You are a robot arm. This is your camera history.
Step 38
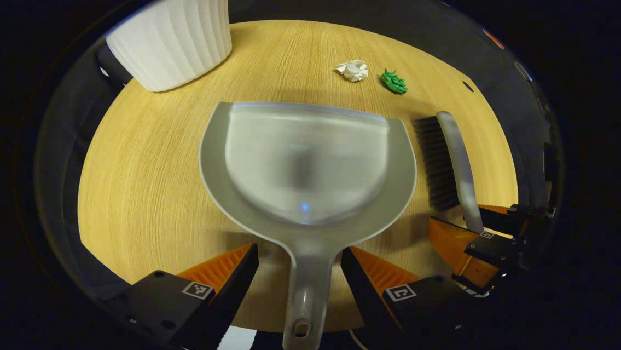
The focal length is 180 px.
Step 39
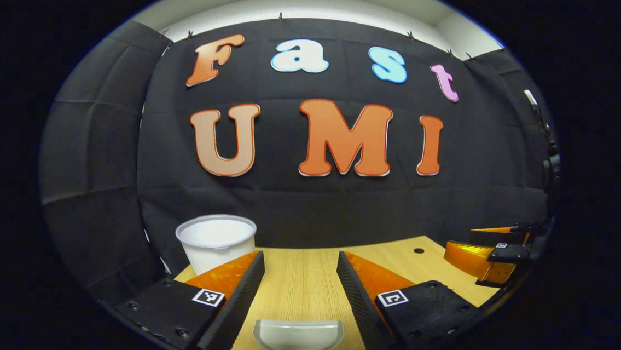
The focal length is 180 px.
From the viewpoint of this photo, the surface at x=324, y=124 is 38.5 cm away.
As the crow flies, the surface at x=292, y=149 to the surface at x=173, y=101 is 40.8 cm.
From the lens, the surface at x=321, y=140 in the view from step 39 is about 39.1 cm away.
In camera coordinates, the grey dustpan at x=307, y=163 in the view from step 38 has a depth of 17.5 cm.
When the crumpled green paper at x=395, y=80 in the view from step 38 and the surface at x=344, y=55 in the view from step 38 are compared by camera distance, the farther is the surface at x=344, y=55 in the view from step 38.
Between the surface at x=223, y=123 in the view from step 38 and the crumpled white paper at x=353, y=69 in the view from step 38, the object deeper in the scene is the crumpled white paper at x=353, y=69 in the view from step 38.
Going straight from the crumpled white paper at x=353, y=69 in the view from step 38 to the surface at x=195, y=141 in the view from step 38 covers 23.4 cm.
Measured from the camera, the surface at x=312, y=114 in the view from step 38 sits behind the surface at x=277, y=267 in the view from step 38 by 3.7 cm.
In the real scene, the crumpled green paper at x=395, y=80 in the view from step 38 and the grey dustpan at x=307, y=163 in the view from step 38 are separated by 21.0 cm, point to point.
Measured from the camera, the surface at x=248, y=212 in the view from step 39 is 41.8 cm away.
